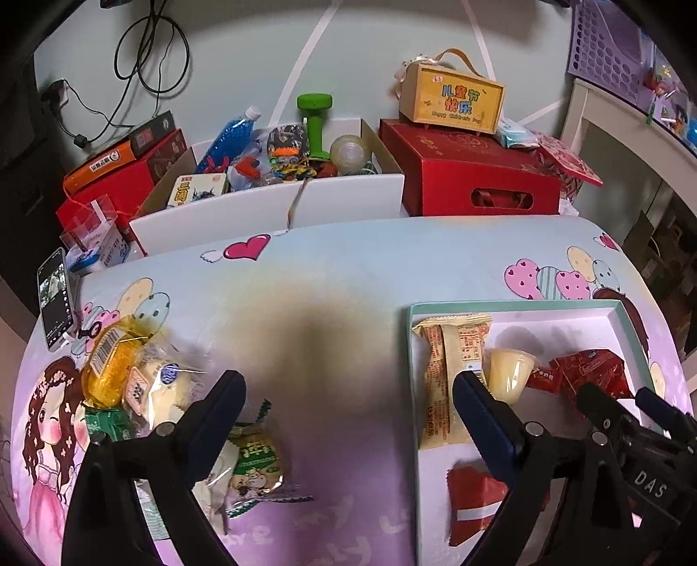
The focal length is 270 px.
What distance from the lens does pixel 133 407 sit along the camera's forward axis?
0.472 ft

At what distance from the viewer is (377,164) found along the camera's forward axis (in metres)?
0.472

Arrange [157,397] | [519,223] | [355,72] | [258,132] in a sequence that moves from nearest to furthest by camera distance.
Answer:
[157,397] → [519,223] → [355,72] → [258,132]

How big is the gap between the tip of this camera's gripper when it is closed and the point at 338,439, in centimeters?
7.8

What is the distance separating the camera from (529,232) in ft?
1.033

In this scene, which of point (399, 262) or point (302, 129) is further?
point (302, 129)

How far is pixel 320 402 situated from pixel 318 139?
518 millimetres

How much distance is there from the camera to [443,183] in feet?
1.192

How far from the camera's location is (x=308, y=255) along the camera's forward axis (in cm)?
28.5

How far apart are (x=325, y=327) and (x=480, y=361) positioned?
0.424 feet

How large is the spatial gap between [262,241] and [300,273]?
7.6cm

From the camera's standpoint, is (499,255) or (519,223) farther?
(519,223)

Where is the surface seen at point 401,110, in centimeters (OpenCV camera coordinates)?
(12.1, -41.9, 47.7)

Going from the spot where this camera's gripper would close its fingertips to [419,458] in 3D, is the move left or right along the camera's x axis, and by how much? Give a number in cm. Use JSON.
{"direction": "right", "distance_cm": 5.2}

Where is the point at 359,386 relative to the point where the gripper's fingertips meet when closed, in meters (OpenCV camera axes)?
(0.010, 0.032, 0.068)

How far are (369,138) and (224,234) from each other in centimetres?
34.8

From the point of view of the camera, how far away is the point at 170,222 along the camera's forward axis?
306 millimetres

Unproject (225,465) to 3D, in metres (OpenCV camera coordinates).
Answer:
(-0.075, 0.102, 0.130)

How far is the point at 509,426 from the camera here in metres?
0.068

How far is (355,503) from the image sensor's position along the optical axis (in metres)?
0.144

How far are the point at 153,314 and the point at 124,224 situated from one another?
1.086 feet

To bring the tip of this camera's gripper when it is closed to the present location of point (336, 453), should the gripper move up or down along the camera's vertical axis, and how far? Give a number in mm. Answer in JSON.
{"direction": "down", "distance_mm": 73}

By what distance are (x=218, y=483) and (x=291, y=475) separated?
52 millimetres

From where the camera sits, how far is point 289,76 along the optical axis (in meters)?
0.408

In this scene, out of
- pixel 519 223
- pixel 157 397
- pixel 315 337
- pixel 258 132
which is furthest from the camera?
pixel 258 132

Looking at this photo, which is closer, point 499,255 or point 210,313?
point 210,313

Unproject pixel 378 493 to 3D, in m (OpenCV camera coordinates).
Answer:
(0.022, 0.133, 0.148)
